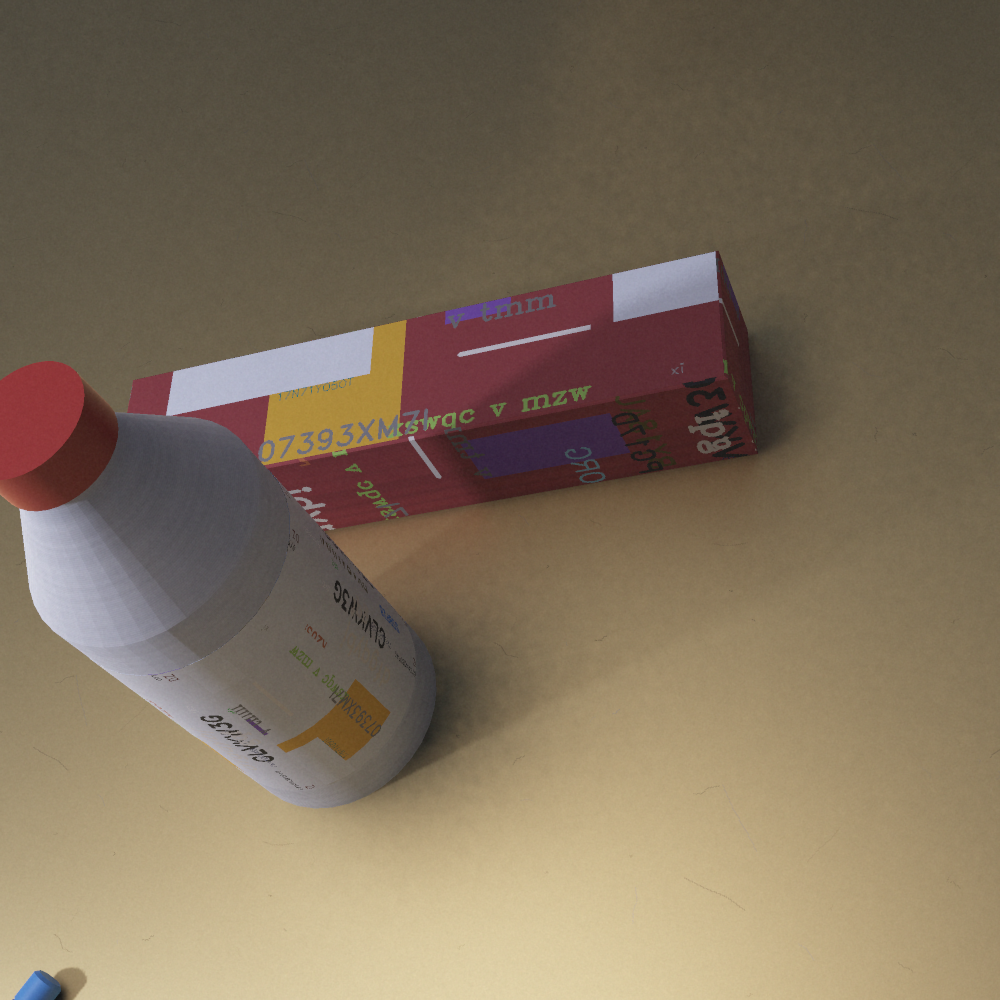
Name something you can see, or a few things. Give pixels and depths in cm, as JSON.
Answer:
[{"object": "bottle", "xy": [210, 591], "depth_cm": 33.6}]

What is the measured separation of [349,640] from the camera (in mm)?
383

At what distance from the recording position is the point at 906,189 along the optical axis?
1.519 ft

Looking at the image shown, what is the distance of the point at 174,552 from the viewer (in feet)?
1.089

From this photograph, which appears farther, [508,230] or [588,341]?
[508,230]

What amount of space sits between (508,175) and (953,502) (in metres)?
0.207

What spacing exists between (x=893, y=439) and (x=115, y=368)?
28.4 cm

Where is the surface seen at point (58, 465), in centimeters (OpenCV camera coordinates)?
(-9.1, -0.7, 31.1)

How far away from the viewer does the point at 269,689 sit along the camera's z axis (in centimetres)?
36.7

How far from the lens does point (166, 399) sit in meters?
0.473

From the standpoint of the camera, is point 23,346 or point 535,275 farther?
point 23,346

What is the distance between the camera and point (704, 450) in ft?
1.415

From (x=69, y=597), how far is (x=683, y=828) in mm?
163

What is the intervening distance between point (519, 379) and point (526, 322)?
2.0 cm

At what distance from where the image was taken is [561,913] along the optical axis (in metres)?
0.384

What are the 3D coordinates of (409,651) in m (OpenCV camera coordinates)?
(-0.025, 0.042, 0.417)

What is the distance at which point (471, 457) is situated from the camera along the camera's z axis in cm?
43.7

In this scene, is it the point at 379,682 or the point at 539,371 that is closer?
the point at 379,682
